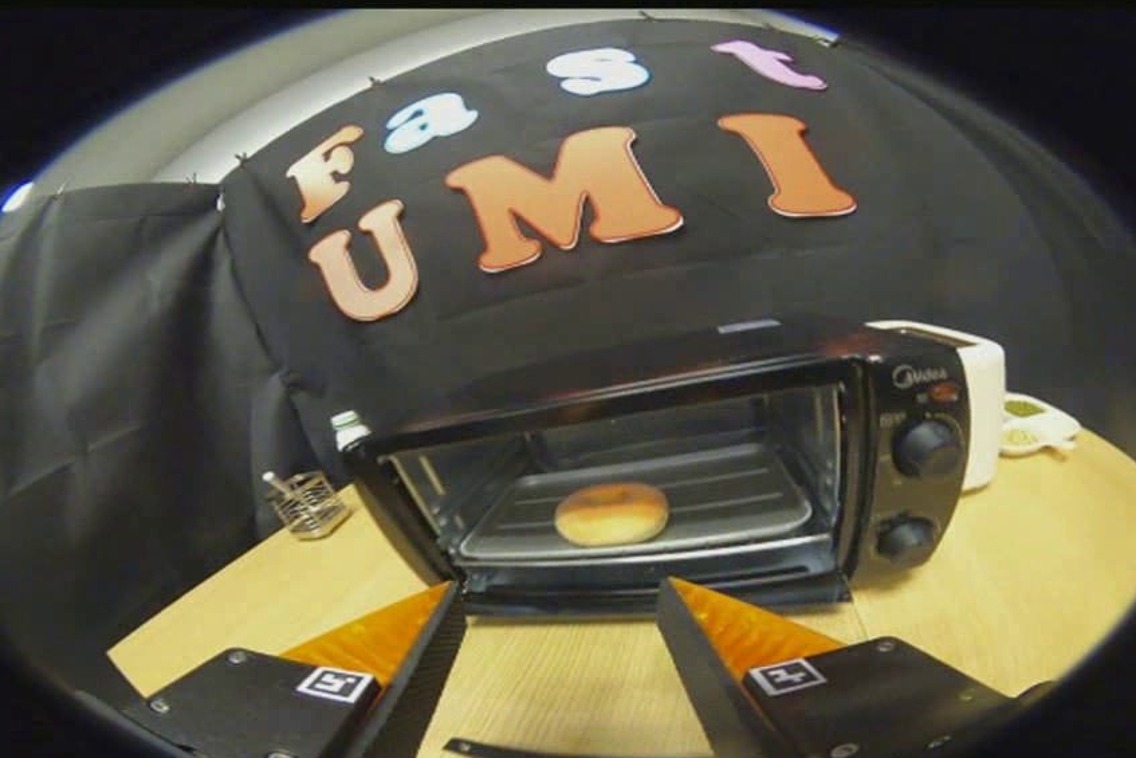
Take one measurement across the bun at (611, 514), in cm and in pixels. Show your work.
Real span ≈ 7.4 cm
Opposite edges: (555, 519), (670, 510)
Span in pixels = √((670 − 555)² + (519 − 510)²) = 115 px
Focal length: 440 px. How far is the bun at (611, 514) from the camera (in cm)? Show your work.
Depth = focal length × real span / span in pixels = 440 × 7.4 / 115 = 28.3 cm
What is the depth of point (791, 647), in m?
0.088
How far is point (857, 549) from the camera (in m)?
0.208
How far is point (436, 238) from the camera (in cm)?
86.6
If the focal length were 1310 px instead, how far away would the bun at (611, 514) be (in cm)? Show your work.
Depth = focal length × real span / span in pixels = 1310 × 7.4 / 115 = 84.3 cm
